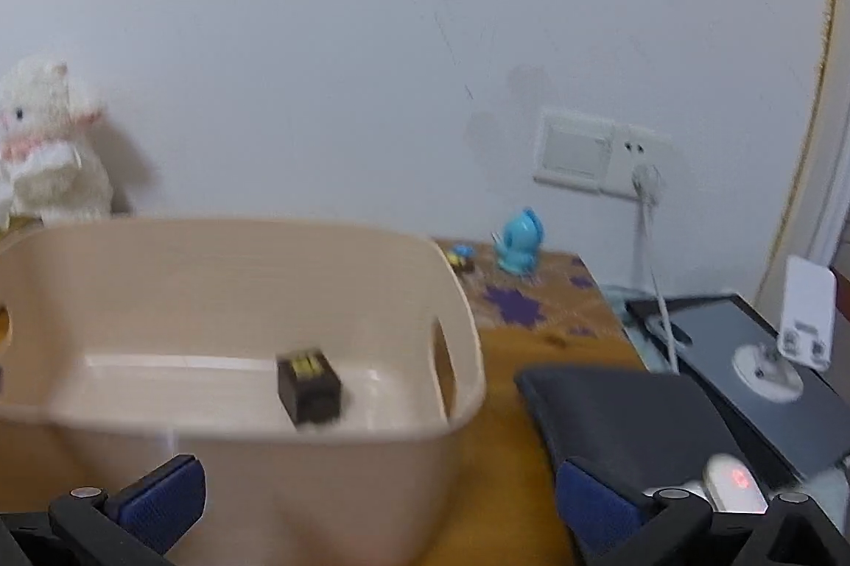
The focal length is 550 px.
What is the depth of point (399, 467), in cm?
20.9
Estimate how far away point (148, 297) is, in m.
0.377
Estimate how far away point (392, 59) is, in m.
0.553
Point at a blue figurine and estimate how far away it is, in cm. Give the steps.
Pixel: (520, 240)
Edge pixels: (509, 272), (526, 208)
Size in pixels = sqrt((526 - 509)^2 + (272 - 208)^2) = 66 px
Real size ≈ 7.3 cm
Depth = focal length * real size / size in pixels = 550 * 7.3 / 66 = 60.8 cm
